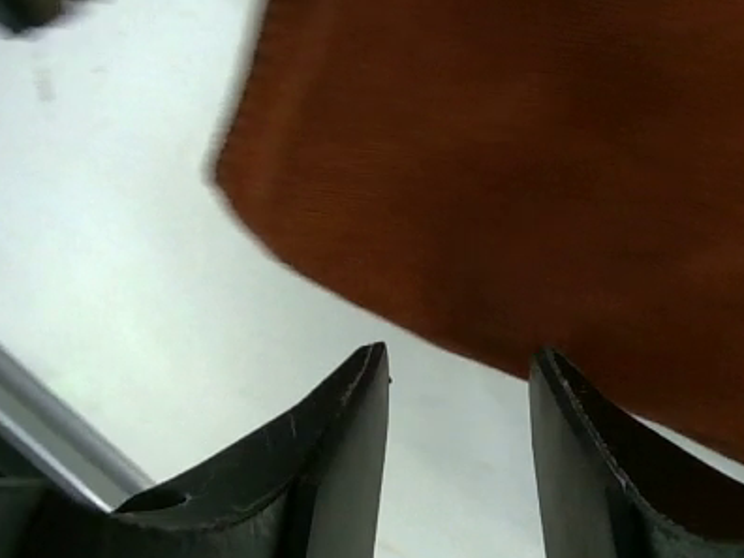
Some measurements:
Question: lateral offset of the brown towel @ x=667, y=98 from the end effector's fingertips.
A: right: 39 millimeters
B: left: 39 millimeters
Answer: A

Question: How far in front of the tool tip does the brown towel sit along the approach axis, ignoring sideways offset?
A: 4 millimeters
B: 31 millimeters
C: 16 millimeters
D: 8 millimeters
Answer: B

